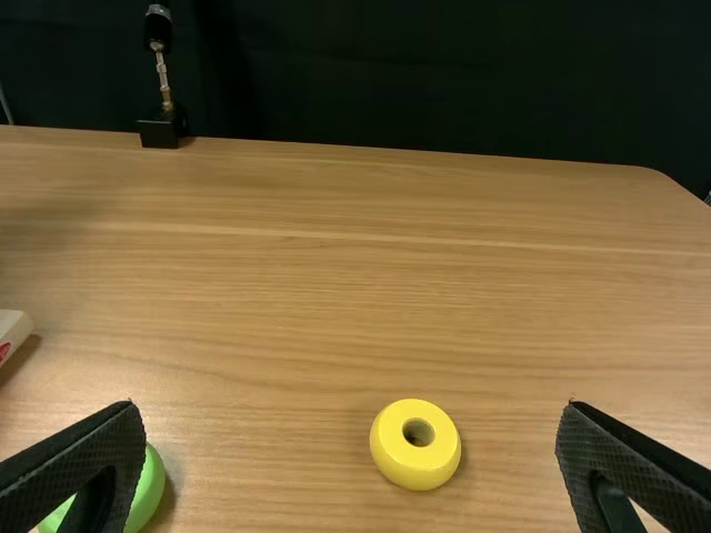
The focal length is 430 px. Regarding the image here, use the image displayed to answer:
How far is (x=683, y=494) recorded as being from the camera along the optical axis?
5.9 centimetres

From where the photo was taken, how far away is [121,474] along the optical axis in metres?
0.086

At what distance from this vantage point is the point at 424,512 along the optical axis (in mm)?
217

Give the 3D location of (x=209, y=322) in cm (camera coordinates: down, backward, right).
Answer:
(3.9, -31.3, -10.1)

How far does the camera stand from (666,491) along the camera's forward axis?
0.205ft

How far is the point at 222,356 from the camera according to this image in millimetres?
289

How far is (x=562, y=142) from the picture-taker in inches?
27.29

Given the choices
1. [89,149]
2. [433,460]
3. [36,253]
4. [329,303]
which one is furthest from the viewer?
[89,149]

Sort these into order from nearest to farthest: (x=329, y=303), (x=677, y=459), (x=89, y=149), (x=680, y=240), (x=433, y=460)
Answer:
(x=677, y=459), (x=433, y=460), (x=329, y=303), (x=680, y=240), (x=89, y=149)

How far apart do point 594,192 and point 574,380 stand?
0.336 metres

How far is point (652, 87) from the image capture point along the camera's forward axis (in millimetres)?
638

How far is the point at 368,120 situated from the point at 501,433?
551 mm

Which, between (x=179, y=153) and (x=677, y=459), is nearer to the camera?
(x=677, y=459)

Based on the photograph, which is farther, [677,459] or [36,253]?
[36,253]

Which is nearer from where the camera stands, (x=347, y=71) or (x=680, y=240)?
(x=680, y=240)

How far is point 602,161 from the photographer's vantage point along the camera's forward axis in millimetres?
706

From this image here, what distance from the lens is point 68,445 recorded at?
7.1 cm

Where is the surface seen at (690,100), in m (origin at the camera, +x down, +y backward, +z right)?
(-0.255, -0.646, 0.518)

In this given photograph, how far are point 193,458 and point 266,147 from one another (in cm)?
43.7

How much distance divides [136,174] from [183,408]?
336 mm

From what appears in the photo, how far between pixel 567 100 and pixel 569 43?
0.263 feet

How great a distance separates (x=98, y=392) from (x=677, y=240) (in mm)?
551

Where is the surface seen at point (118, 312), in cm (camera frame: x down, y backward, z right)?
(3.2, -31.4, -16.8)
